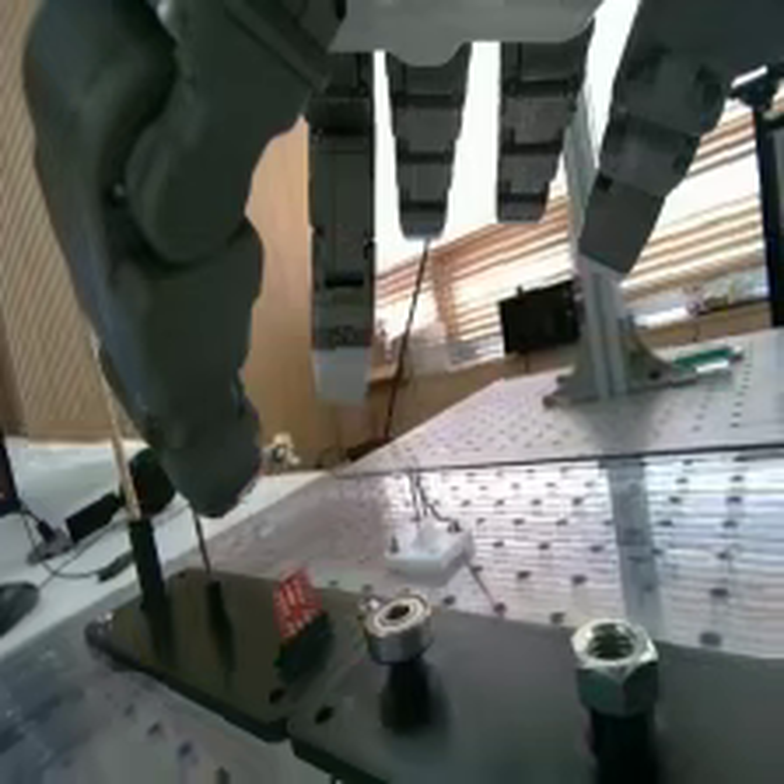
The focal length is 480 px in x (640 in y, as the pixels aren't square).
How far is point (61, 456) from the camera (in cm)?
89.7
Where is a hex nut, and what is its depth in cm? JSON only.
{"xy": [617, 659], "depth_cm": 11.9}
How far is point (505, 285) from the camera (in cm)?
269.1
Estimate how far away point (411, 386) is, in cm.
310.0
